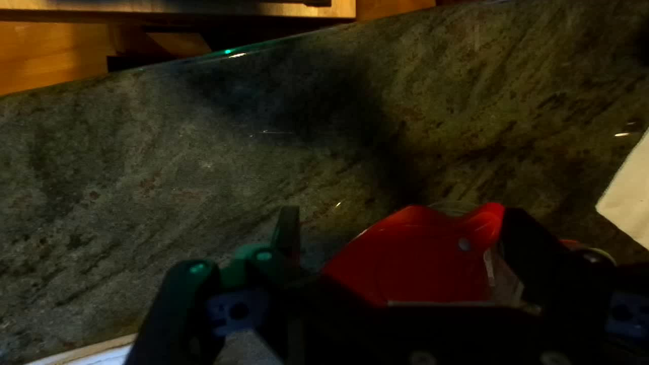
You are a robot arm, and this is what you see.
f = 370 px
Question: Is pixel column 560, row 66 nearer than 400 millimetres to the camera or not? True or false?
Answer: false

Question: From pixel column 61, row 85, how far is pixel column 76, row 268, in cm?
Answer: 20 centimetres

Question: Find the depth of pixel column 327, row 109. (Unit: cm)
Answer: 45 centimetres

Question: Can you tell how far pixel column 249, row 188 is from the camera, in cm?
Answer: 45 centimetres

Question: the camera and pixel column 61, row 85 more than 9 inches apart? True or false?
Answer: true

